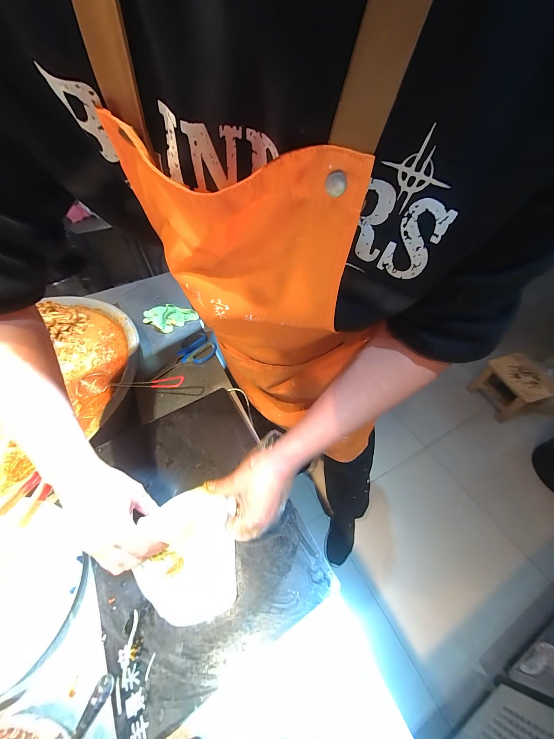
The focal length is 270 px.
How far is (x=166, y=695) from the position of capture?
31.4 cm

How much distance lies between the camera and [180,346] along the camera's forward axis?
2.278 ft

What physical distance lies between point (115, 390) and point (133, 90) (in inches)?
19.95

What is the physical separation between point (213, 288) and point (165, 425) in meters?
0.34

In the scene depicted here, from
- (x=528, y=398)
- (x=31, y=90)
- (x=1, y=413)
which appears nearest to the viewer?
(x=31, y=90)

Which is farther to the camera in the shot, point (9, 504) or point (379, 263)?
point (9, 504)

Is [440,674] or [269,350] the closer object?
[269,350]

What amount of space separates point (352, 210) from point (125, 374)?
56.3 cm

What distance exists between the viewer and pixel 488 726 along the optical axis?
0.64 meters

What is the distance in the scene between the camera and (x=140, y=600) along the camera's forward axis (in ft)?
1.21

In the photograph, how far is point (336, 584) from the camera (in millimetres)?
374

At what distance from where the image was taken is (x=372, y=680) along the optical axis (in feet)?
1.06

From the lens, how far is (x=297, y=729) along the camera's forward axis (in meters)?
0.31

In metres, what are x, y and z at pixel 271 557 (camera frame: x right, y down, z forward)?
(-0.008, 0.277, 0.393)

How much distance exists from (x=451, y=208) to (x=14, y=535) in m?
0.69

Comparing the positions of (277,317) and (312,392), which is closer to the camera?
(277,317)

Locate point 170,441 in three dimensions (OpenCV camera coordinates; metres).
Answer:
(-0.203, 0.137, 0.510)

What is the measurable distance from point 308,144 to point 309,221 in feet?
0.16

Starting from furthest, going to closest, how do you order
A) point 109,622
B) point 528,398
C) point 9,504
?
point 528,398 > point 9,504 > point 109,622

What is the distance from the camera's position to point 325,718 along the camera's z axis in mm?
315

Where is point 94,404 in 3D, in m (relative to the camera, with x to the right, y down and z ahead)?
(-0.377, 0.072, 0.552)

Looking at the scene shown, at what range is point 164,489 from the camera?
458mm

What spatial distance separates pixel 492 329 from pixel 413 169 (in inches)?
7.63
